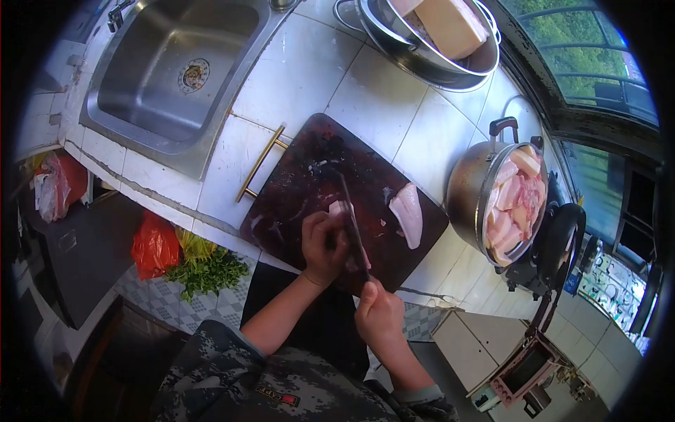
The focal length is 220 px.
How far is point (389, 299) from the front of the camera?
11.15 inches

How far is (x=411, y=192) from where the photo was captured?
37.4cm

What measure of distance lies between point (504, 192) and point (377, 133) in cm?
25.9

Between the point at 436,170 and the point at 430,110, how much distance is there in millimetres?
123

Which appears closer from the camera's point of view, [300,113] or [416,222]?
[300,113]

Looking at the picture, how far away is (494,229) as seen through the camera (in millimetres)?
318

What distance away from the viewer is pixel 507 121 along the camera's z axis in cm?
27.1

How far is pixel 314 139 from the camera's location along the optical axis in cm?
32.8

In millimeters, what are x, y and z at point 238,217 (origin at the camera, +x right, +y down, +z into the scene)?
(-191, 0, 371)

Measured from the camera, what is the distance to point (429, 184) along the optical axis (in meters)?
0.41

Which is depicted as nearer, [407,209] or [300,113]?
[300,113]

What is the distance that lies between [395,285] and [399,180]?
237mm

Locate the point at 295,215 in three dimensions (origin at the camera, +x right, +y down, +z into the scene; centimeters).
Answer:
(-7.8, -0.4, 36.4)

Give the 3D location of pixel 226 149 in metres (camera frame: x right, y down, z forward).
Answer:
(-0.199, -0.117, 0.326)

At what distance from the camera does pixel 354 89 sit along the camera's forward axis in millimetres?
332

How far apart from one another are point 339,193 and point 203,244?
0.95 m

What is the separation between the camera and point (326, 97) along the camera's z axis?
12.91 inches

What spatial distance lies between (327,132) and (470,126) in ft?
1.06

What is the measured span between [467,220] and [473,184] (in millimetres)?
69

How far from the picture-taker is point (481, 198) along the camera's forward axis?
30.4 centimetres
